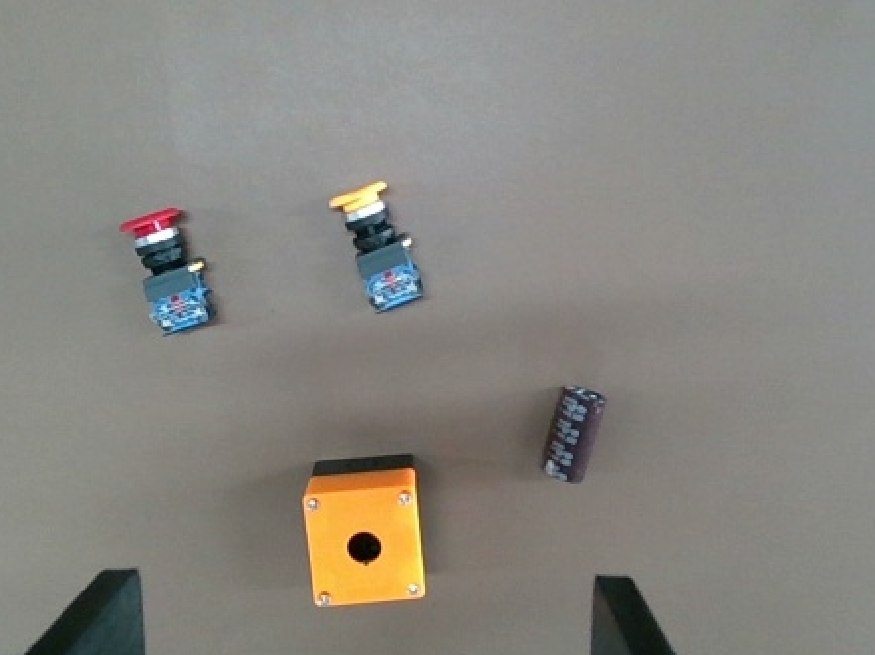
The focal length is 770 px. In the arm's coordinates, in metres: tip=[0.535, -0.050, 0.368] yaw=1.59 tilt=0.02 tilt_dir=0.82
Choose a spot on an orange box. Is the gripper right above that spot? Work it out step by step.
Orange box: at (362, 509)
Going straight down, the gripper lands at: (395, 330)
Offset right in the image ≈ -0.023 m
Offset up in the image ≈ -0.107 m
Image right, in the arm's axes = (cos(yaw), sin(yaw)) = (cos(1.59), sin(1.59)) = (-0.019, 1.000)
Image up, in the arm's axes = (-sin(yaw), cos(yaw)) = (-1.000, -0.019)
Move = offset right * image right + offset up * image up = -0.023 * (-0.019, 1.000) + (-0.107) * (-1.000, -0.019) = (0.107, -0.021) m
New position = tip + move = (0.535, -0.050) + (0.107, -0.021) = (0.642, -0.071) m
Length of the move = sqrt(0.107^2 + (-0.021)^2) = 0.109 m
Lined up (within 0.02 m)? 0.109 >= 0.02, so no
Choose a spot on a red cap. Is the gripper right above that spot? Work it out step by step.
Red cap: at (139, 227)
Going straight down, the gripper lands at: (395, 330)
Offset right in the image ≈ -0.160 m
Offset up in the image ≈ 0.074 m
Image right, in the arm's axes = (cos(yaw), sin(yaw)) = (cos(1.59), sin(1.59)) = (-0.019, 1.000)
Image up, in the arm's axes = (-sin(yaw), cos(yaw)) = (-1.000, -0.019)
Move = offset right * image right + offset up * image up = -0.160 * (-0.019, 1.000) + 0.074 * (-1.000, -0.019) = (-0.071, -0.161) m
New position = tip + move = (0.535, -0.050) + (-0.071, -0.161) = (0.464, -0.211) m
Length of the move = sqrt((-0.071)^2 + (-0.161)^2) = 0.176 m
Lined up (within 0.02 m)? 0.176 >= 0.02, so no
